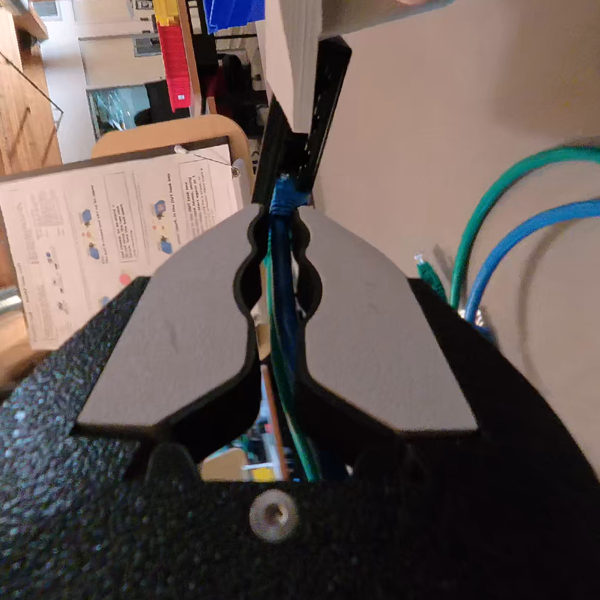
the table located at <598, 334> camera depth = 0.185 m
the table located at <598, 334> → the switch located at <291, 160> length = 0.153 m
the switch located at <291, 160> depth from viewpoint = 0.145 m
nearer the camera, pixel <502, 87> or pixel <294, 96> = pixel <294, 96>
d(pixel <502, 87>, pixel <366, 138>) = 0.161 m
which nearer pixel <242, 235> or pixel <162, 399> = pixel <162, 399>
distant one of pixel <366, 138>, pixel <505, 536> = pixel <366, 138>
